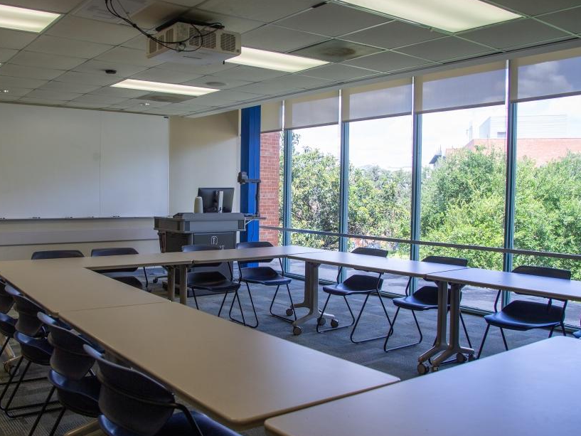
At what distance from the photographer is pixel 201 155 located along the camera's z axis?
9838mm

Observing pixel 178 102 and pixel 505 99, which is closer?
pixel 505 99

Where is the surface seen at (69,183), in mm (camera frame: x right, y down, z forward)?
(-3364, -531, 8412)

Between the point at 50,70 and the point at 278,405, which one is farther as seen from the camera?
the point at 50,70

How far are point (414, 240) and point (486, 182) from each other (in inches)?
41.9

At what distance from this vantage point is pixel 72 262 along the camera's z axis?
5.01 metres

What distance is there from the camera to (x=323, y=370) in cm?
216

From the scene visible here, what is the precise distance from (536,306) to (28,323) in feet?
12.5

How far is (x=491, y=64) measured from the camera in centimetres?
646

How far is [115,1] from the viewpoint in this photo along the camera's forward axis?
3.79 m

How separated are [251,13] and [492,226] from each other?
13.0 ft

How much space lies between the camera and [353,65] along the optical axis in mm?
5749

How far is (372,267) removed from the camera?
5.14m

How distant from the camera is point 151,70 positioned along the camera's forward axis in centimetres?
589

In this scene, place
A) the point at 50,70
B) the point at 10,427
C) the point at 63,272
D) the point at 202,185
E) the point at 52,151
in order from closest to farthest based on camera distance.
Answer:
the point at 10,427, the point at 63,272, the point at 50,70, the point at 52,151, the point at 202,185

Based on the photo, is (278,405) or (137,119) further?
(137,119)

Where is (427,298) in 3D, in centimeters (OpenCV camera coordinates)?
(125, 74, 532)

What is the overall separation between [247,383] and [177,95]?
615 centimetres

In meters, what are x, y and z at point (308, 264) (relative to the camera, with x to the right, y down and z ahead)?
(0.19, 0.50, 6.06)

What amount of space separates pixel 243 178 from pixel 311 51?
155 inches

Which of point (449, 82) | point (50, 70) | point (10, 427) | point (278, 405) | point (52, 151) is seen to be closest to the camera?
point (278, 405)

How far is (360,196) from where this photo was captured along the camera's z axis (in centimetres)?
829

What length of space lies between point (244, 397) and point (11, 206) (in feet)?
23.8
